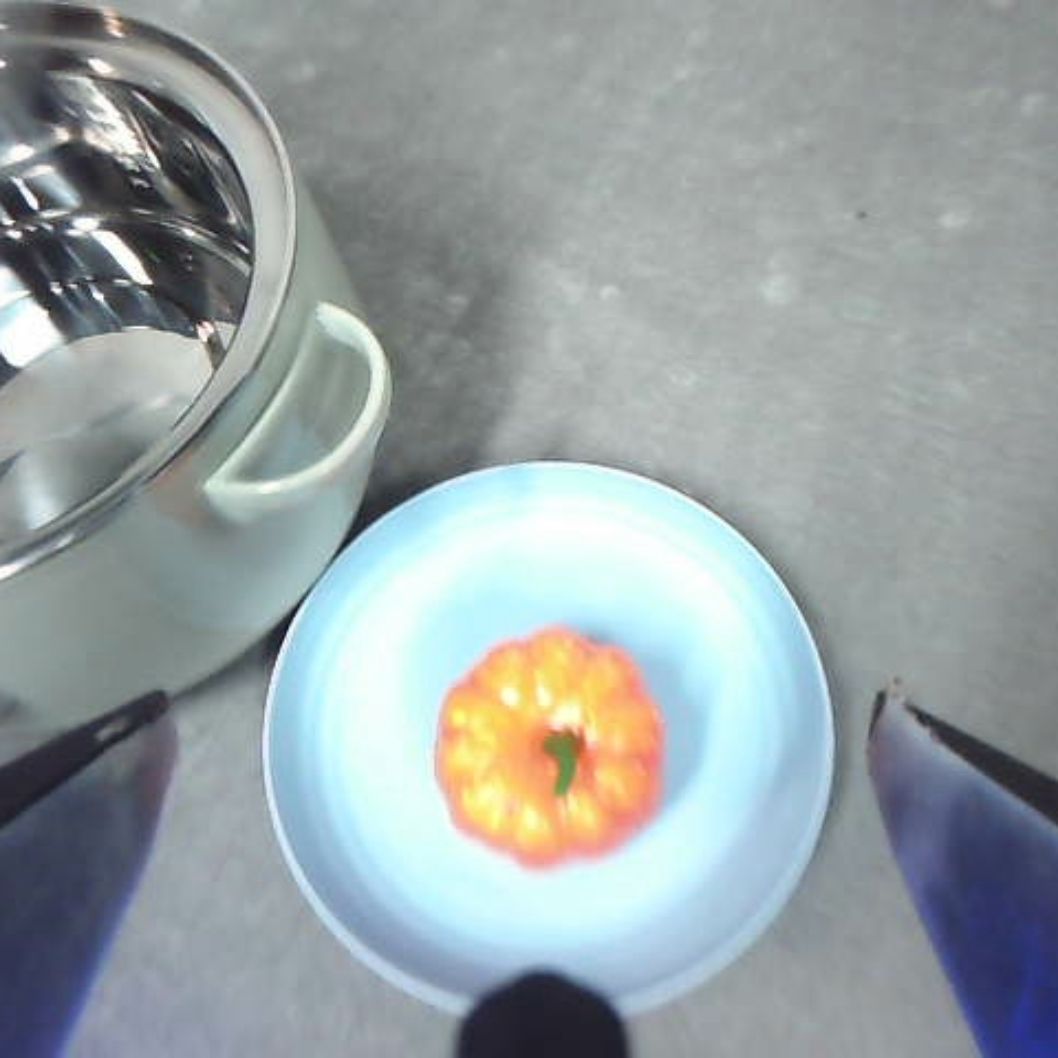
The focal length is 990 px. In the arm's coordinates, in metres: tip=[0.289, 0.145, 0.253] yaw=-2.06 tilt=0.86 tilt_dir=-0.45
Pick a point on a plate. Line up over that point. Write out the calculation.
Plate: pixel (358, 730)
Spot straight below the gripper: (550, 926)
Offset right in the image: about -0.072 m
Offset up in the image: about 0.068 m
Image right, in the arm's axes = (cos(yaw), sin(yaw)) = (cos(-2.06), sin(-2.06)) = (-0.470, -0.883)
Image up, in the arm's axes = (-sin(yaw), cos(yaw)) = (0.883, -0.470)
Move = offset right * image right + offset up * image up = -0.072 * (-0.470, -0.883) + 0.068 * (0.883, -0.470) = (0.094, 0.032) m
Target = tip + move = (0.289, 0.145) + (0.094, 0.032) = (0.383, 0.177) m
Length of the move = sqrt(0.094^2 + 0.032^2) = 0.099 m
Lined up before the move (within 0.02 m)? 0.099 >= 0.02, so no
